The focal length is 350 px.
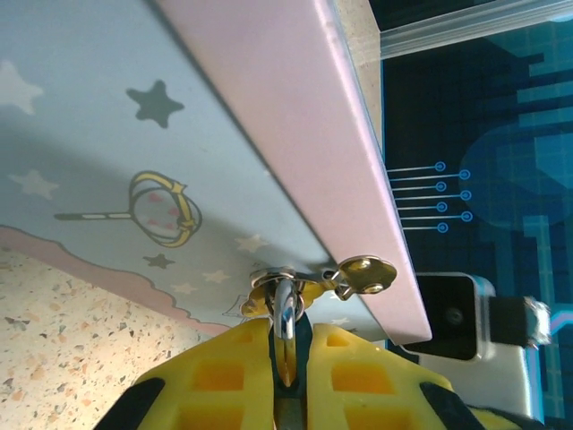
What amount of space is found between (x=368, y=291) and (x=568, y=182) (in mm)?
615

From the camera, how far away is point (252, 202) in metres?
0.066

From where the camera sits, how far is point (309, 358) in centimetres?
7.3

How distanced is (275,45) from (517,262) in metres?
0.636

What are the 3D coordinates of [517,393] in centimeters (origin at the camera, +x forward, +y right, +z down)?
(14.9, 10.0, 7.7)

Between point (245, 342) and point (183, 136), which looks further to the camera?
point (245, 342)

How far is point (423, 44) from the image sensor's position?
647 mm

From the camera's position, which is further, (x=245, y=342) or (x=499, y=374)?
(x=499, y=374)

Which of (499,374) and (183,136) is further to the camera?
(499,374)

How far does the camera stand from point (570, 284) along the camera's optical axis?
51.6cm

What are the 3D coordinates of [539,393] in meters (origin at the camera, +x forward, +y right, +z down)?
(0.515, 0.377, 0.267)

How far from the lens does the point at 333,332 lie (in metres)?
0.083

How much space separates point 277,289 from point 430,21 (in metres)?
0.710

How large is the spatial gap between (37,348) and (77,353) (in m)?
0.014

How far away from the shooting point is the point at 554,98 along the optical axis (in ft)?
1.830

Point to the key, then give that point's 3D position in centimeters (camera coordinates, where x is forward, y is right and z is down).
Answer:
(367, 273), at (8.4, 2.0, 1.4)

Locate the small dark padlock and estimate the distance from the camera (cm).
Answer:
[285, 315], 7.5 cm

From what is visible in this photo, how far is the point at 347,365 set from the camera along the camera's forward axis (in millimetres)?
69

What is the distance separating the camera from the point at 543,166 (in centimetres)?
55.3

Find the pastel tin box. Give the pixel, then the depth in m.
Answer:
(135, 134), 0.054 m
